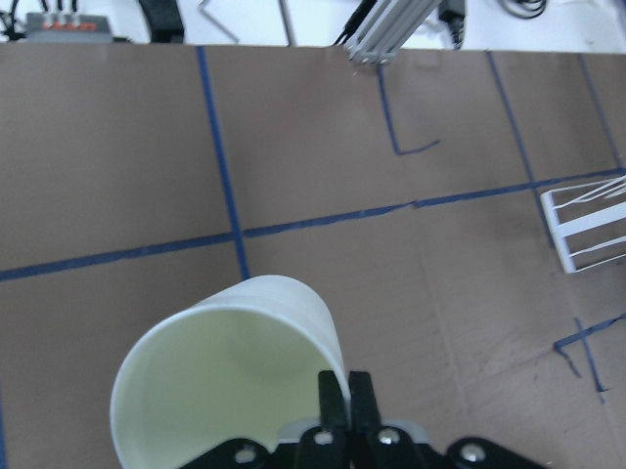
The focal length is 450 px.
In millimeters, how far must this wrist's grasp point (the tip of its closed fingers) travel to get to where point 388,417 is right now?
401

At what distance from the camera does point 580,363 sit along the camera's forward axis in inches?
26.23

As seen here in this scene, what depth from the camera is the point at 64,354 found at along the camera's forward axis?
0.418 metres

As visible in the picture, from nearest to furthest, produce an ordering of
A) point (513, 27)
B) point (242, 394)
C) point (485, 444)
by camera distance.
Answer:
1. point (485, 444)
2. point (242, 394)
3. point (513, 27)

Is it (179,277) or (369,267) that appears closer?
(179,277)

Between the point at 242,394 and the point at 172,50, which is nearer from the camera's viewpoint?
the point at 242,394

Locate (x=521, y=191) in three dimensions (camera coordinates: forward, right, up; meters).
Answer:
(0.713, 0.324, 0.071)

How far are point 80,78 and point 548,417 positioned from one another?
0.719 metres

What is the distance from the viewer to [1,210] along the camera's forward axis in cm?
42.9

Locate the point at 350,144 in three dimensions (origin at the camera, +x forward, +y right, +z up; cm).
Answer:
(60.8, 4.7, 12.4)

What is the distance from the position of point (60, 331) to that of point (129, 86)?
274 mm

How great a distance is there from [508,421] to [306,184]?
0.403m

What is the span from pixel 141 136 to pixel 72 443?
12.27 inches

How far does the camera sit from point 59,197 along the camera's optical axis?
1.482 ft

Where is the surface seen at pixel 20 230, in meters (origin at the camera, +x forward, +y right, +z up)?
(0.431, -0.281, 0.006)

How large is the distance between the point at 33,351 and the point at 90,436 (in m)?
0.092

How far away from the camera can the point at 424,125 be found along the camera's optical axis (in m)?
0.668

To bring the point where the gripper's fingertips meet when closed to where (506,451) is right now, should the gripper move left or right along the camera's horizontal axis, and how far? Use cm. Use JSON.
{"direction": "right", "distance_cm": 3.2}

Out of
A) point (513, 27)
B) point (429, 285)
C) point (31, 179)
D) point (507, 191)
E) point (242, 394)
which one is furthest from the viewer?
point (513, 27)

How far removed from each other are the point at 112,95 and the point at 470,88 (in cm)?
53.1

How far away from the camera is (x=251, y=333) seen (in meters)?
0.218

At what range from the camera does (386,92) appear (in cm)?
65.5

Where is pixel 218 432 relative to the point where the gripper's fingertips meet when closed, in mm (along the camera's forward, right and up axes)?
(34, -54, -27)

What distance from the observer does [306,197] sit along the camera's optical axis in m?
0.561

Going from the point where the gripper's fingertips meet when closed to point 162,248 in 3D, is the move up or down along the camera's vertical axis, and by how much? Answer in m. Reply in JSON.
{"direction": "up", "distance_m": 0.045}

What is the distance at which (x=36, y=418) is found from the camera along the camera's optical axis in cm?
39.7

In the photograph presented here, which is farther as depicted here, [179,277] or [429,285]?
[429,285]
